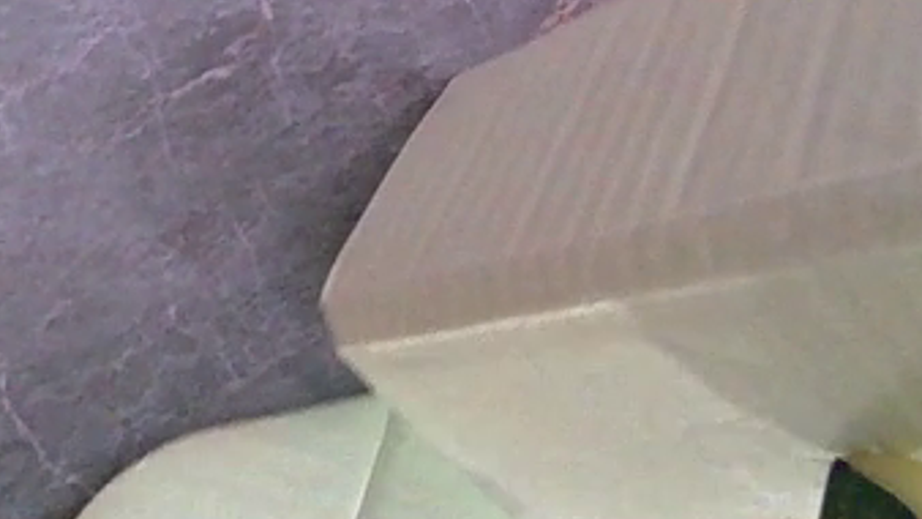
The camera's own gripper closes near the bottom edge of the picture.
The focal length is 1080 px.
I need the offset from my fingertips to the paper box at (904,178) along my own left/right, up/down and forward/back axes.
a) 3.5cm to the right, then 3.6cm up, then 0.4cm back
b) 3.5cm to the left, then 3.6cm up, then 0.4cm back
c) 3.5cm to the right, then 3.6cm down, then 0.4cm back
d) 3.5cm to the left, then 3.6cm down, then 0.4cm back
Answer:
a)
